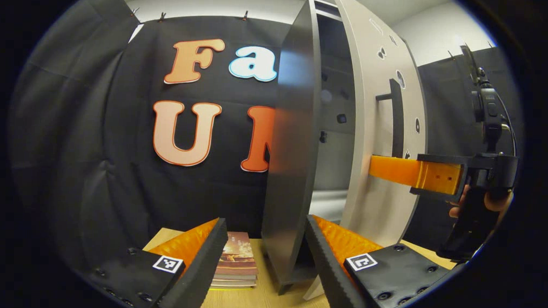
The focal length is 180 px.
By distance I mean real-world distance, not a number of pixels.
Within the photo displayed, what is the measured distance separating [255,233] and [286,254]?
45.3cm

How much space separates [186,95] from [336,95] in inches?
24.37

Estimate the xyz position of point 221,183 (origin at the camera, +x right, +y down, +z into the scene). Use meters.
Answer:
(-0.212, 0.141, 0.678)

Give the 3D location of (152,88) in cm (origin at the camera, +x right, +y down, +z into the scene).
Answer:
(-55.1, -33.1, 58.7)

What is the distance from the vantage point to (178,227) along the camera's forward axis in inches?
25.70

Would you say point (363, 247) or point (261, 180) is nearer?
point (363, 247)

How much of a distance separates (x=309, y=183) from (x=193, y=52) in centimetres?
82.8

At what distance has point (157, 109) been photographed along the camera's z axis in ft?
1.96

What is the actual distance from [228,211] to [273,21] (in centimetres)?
119.0

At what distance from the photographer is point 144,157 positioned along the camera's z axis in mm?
602

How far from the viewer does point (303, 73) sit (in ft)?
1.11

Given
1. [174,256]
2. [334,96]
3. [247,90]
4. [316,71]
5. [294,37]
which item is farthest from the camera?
[247,90]

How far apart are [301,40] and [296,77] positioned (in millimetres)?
125

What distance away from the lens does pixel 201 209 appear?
66.5 cm

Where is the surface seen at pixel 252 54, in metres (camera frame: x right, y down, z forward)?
(-0.101, -0.554, 0.710)

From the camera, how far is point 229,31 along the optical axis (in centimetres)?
67.2

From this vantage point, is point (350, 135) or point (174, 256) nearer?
point (174, 256)

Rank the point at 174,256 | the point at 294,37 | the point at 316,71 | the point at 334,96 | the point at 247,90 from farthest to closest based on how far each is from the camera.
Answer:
the point at 247,90
the point at 334,96
the point at 294,37
the point at 316,71
the point at 174,256

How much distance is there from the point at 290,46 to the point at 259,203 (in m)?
0.70

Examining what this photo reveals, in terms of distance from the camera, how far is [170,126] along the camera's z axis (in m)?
0.62

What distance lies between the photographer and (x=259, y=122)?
68.7 cm

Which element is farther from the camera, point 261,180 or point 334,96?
point 261,180

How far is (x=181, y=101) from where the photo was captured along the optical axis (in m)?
0.63
